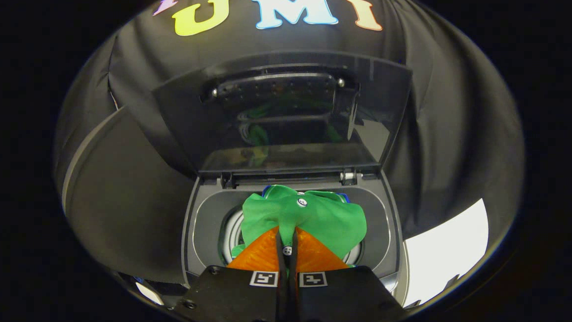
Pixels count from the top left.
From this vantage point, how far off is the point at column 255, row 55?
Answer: Estimated at 14.1 centimetres.
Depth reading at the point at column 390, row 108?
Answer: Somewhere near 18.3 centimetres.
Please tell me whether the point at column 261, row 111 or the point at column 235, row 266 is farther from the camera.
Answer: The point at column 261, row 111 is the farther one.
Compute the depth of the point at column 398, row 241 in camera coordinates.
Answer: Roughly 16.6 centimetres from the viewpoint.
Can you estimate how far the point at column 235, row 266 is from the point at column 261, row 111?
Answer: Best guess: 18.9 centimetres.
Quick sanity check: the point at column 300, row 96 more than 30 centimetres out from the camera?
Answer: No.
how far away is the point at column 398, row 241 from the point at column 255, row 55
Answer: Around 33.7 centimetres.
